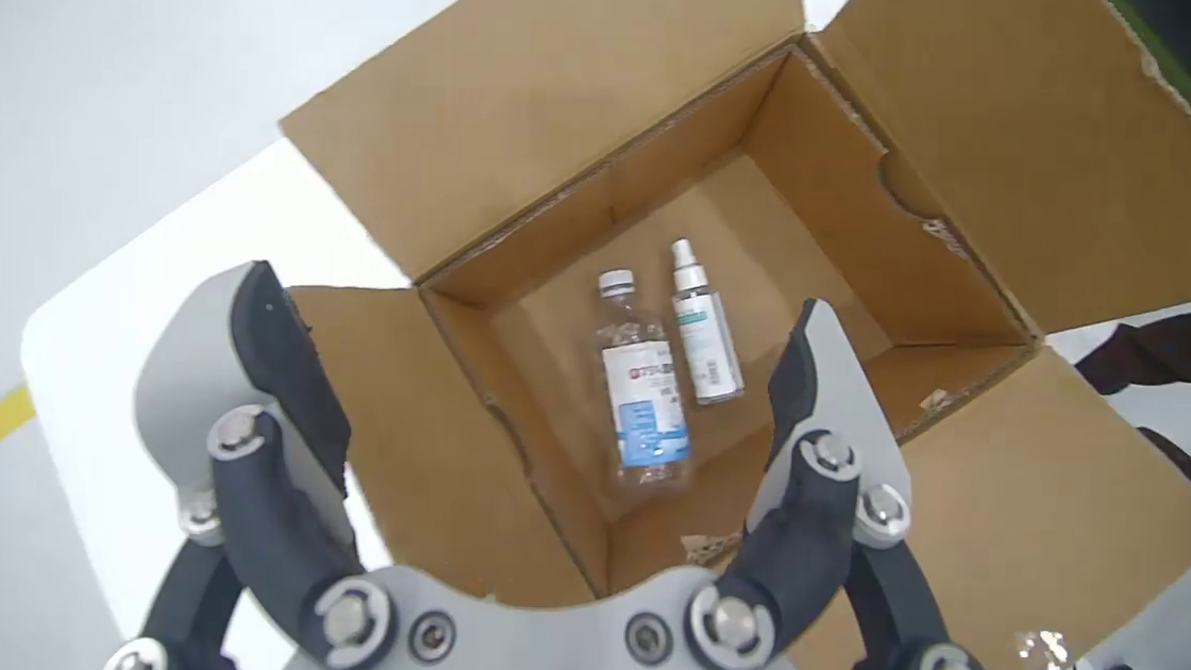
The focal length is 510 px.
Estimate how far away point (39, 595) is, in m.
1.130
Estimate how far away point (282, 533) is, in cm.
7.0
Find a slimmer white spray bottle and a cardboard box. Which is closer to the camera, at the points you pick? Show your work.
Slimmer white spray bottle: at (703, 327), depth ≈ 42.0 cm
Cardboard box: at (976, 167), depth ≈ 26.5 cm
Comparison: 26.5 < 42.0
Closer to the camera: cardboard box
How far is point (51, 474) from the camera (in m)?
1.174
